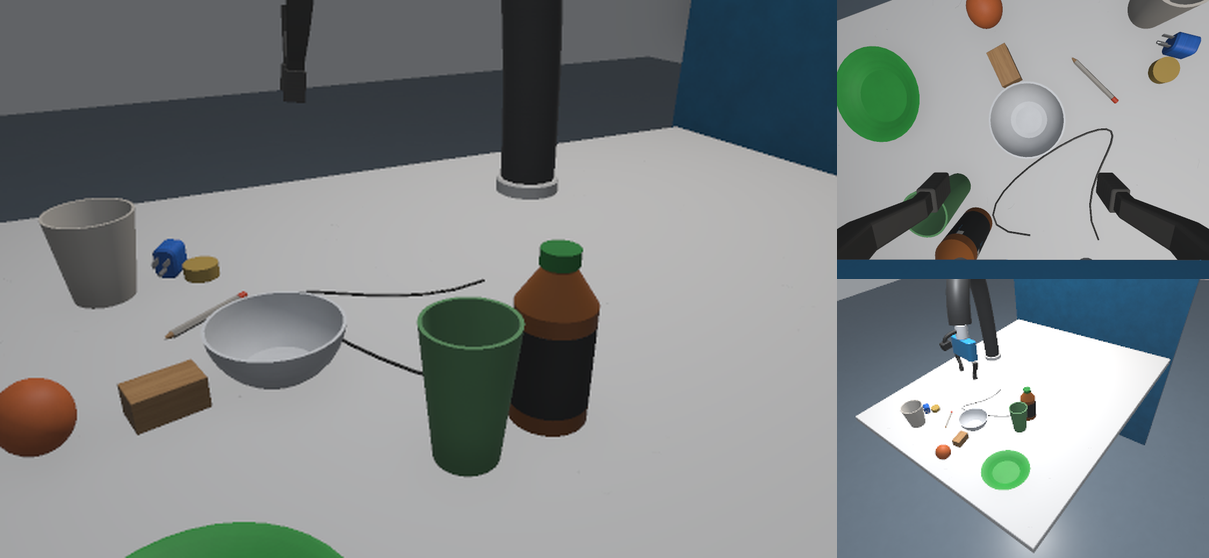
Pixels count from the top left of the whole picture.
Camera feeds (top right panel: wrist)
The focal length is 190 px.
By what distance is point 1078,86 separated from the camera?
13.13 inches

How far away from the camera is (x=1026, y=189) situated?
0.372m

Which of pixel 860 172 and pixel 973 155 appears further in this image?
pixel 860 172

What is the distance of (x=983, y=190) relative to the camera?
0.383 m

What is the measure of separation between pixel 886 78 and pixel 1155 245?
590mm

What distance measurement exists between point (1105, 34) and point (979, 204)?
38.2cm

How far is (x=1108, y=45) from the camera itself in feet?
1.046

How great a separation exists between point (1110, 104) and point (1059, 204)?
20.3cm

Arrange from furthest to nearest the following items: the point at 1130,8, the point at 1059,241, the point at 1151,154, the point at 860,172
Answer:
the point at 860,172 → the point at 1059,241 → the point at 1151,154 → the point at 1130,8

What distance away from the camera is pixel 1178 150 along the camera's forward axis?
1.079 feet

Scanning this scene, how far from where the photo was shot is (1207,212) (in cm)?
33.8

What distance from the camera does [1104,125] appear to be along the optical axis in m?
0.338

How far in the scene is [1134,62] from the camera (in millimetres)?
318

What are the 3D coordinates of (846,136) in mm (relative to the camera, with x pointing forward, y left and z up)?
(403, 365, 7)

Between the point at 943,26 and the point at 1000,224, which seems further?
the point at 1000,224

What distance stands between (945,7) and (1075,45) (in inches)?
9.29

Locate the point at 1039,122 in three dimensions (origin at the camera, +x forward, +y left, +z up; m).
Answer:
(0.347, -0.028, 0.030)
